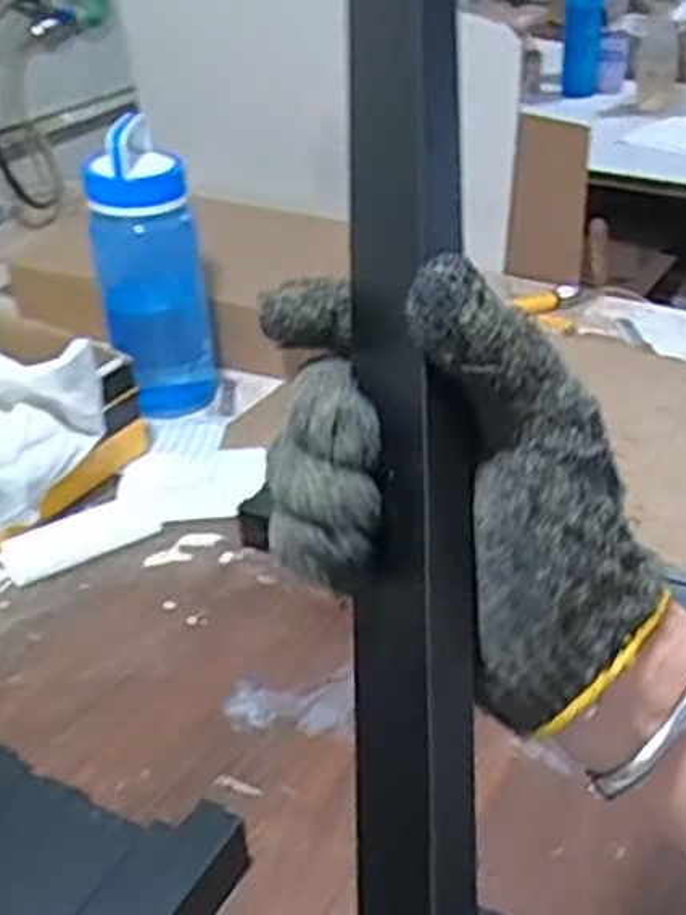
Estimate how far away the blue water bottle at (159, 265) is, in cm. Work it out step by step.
Edges: (119, 117), (178, 418)
True span ~ 31.0 cm
Span in pixels = sqrt((178 - 119)**2 + (418 - 117)**2) = 307 px
Focal length ~ 1010 px
Distance = focal length * true span / span in pixels = 1010 * 31.0 / 307 = 102.0 cm
